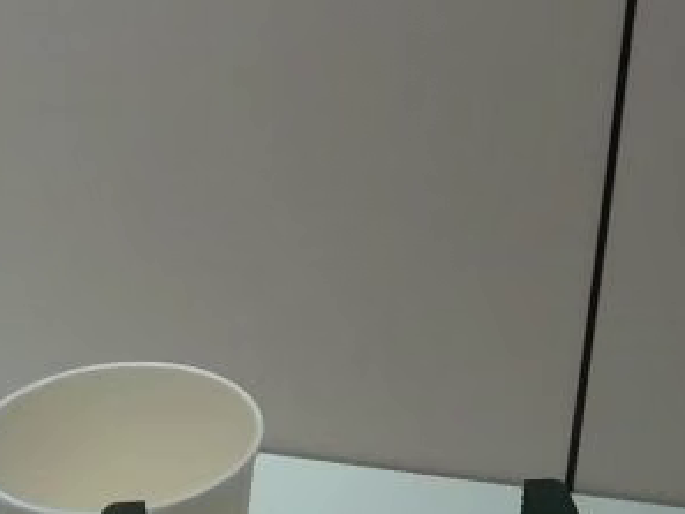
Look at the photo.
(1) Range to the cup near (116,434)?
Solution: 32.9cm.
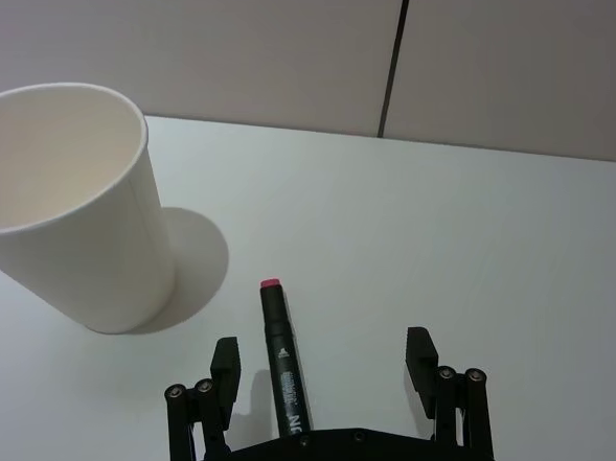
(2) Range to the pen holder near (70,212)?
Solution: 15.2cm.
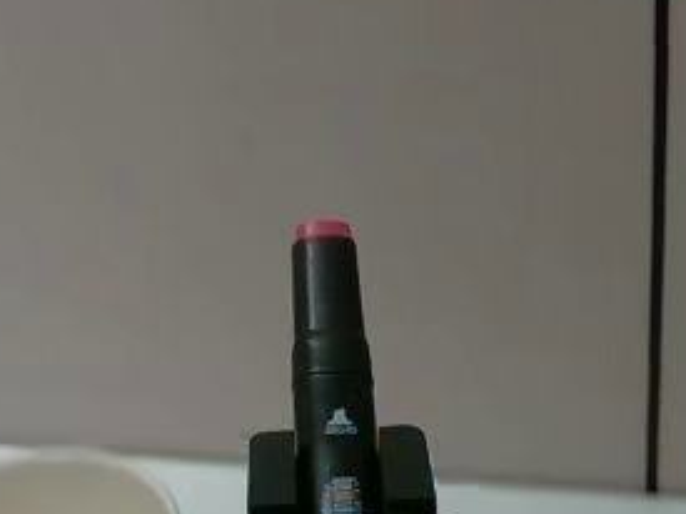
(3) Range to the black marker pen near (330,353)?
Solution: 16.3cm.
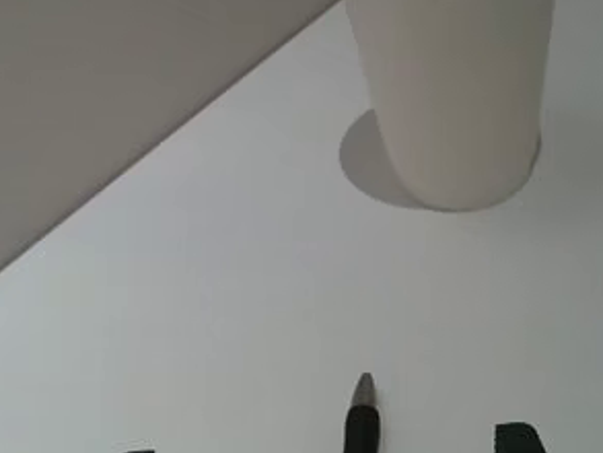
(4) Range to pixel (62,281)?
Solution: 34.9cm.
